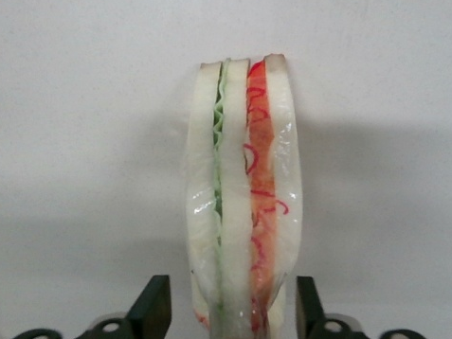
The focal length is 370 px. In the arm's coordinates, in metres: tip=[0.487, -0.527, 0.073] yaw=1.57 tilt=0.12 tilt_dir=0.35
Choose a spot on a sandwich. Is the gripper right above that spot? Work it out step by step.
Sandwich: pixel (244, 207)
Where the gripper would land: (235, 292)
Gap right in the picture ≈ 0.005 m
Gap up in the picture ≈ 0.043 m
Picture right, in the arm's axes = (cos(yaw), sin(yaw)) = (cos(1.57), sin(1.57)) = (0.001, 1.000)
Picture up, in the arm's axes = (-sin(yaw), cos(yaw)) = (-1.000, 0.001)
Move = gap right * picture right + gap up * picture up = 0.005 * (0.001, 1.000) + 0.043 * (-1.000, 0.001) = (-0.043, 0.005) m
Goal = tip + move = (0.487, -0.527) + (-0.043, 0.005) = (0.444, -0.522) m
Distance to move = sqrt((-0.043)^2 + 0.005^2) = 0.043 m
Lined up (within 0.02 m)? 0.043 >= 0.02, so no
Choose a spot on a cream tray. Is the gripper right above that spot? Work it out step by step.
Cream tray: pixel (430, 84)
Where the gripper would land: (235, 292)
Gap right in the picture ≈ 0.110 m
Gap up in the picture ≈ 0.086 m
Picture right, in the arm's axes = (cos(yaw), sin(yaw)) = (cos(1.57), sin(1.57)) = (0.001, 1.000)
Picture up, in the arm's axes = (-sin(yaw), cos(yaw)) = (-1.000, 0.001)
Move = gap right * picture right + gap up * picture up = 0.110 * (0.001, 1.000) + 0.086 * (-1.000, 0.001) = (-0.086, 0.110) m
Goal = tip + move = (0.487, -0.527) + (-0.086, 0.110) = (0.401, -0.417) m
Distance to move = sqrt((-0.086)^2 + 0.110^2) = 0.140 m
Lined up (within 0.02 m)? 0.140 >= 0.02, so no
